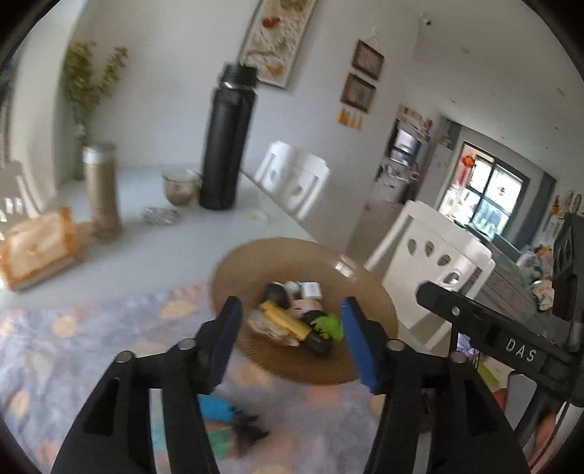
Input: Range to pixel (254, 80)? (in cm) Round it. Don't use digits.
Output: Forty-three centimetres
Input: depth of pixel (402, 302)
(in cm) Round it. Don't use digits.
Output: Sixty-five centimetres
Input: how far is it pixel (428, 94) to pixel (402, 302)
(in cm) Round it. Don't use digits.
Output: Four hundred sixty-three centimetres
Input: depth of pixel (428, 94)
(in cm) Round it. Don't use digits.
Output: Three hundred seven centimetres
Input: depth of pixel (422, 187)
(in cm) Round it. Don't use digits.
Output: Four hundred fifty-six centimetres
